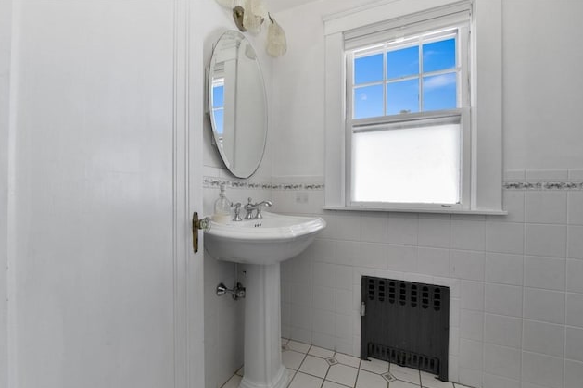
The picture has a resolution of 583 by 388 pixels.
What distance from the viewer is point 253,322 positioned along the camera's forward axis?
1246 mm

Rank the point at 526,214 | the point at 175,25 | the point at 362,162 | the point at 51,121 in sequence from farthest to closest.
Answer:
the point at 362,162 → the point at 526,214 → the point at 175,25 → the point at 51,121

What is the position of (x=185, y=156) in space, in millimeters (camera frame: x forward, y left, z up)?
(786, 336, 118)

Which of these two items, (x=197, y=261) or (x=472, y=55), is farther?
(x=472, y=55)

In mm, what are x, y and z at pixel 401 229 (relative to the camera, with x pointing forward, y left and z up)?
(1454, -655, -210)

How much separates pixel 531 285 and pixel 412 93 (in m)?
1.19

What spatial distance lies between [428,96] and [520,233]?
878mm

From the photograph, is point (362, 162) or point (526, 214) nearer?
point (526, 214)

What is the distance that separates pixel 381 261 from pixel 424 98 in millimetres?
1011

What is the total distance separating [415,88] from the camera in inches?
58.5

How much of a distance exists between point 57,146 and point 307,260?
1432 millimetres

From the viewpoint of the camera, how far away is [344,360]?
4.95 feet

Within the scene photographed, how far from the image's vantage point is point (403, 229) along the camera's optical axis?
1.45 m

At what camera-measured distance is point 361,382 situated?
1.33 metres

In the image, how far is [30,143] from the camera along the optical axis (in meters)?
0.44

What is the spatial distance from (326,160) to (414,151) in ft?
1.76

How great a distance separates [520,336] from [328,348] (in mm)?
1031

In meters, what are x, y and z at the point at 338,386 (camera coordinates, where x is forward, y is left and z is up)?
(1.30, -0.25, -1.03)

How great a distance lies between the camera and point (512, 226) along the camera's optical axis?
1241 millimetres

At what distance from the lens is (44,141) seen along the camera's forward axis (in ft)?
1.49

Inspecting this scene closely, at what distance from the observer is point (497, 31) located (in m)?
1.26

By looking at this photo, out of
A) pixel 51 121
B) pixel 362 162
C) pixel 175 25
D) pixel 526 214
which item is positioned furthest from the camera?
pixel 362 162

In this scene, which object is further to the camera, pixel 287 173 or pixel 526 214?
pixel 287 173
